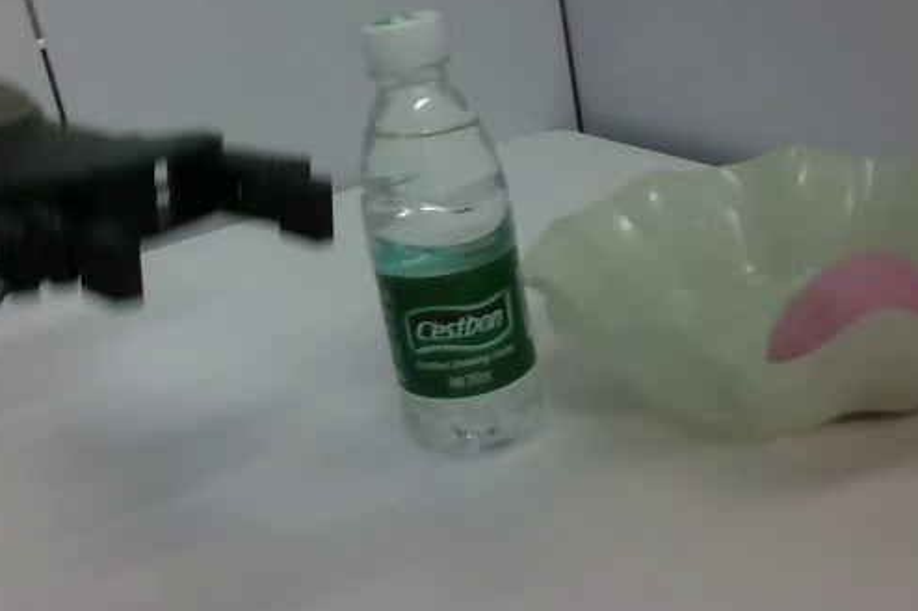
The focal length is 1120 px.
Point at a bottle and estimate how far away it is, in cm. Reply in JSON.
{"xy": [433, 186], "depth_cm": 43.0}
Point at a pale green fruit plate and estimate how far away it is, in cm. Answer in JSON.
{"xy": [669, 279], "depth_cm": 54.5}
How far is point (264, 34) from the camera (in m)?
0.85
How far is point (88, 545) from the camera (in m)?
0.46
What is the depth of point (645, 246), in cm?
54.8
